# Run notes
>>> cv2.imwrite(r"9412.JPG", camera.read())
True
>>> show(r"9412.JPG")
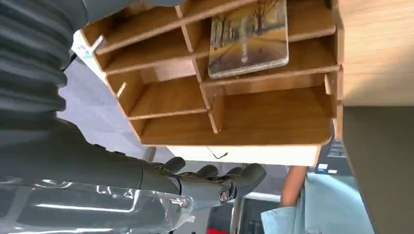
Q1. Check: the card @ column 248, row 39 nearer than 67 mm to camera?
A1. no

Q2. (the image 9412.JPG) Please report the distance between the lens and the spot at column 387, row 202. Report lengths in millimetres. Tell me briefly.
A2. It's 168 mm away.

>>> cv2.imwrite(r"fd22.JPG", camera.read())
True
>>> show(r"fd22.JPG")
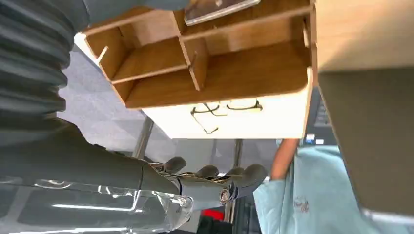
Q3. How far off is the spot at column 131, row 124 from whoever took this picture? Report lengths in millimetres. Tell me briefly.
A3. 2513 mm or so.

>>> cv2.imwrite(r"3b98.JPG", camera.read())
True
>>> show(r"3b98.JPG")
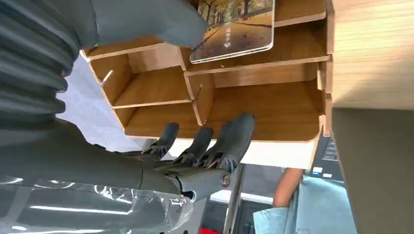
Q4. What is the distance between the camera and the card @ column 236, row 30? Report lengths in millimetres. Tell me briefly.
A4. Its depth is about 134 mm.

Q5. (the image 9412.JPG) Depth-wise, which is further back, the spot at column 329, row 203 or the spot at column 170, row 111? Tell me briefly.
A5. Farther: the spot at column 329, row 203

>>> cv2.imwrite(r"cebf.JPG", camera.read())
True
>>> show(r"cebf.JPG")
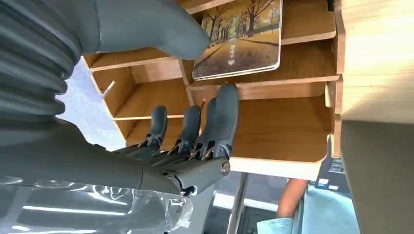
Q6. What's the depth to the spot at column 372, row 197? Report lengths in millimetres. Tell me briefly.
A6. It's 177 mm away.

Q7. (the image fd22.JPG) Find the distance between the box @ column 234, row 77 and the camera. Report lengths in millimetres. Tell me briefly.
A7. Around 204 mm.

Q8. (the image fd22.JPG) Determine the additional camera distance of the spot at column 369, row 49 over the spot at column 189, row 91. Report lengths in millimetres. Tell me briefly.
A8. by 61 mm

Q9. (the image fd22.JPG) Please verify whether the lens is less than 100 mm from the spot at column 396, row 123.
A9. no

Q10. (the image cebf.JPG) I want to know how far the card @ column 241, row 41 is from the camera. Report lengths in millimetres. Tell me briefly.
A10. Its depth is about 130 mm.

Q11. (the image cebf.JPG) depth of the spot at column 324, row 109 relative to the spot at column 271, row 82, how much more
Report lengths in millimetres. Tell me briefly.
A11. Close to 30 mm.

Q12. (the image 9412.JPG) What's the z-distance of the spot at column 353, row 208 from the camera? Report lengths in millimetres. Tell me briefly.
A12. Roughly 656 mm.

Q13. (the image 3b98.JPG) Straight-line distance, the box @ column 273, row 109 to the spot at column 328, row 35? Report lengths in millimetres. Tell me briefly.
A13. Roughly 73 mm.

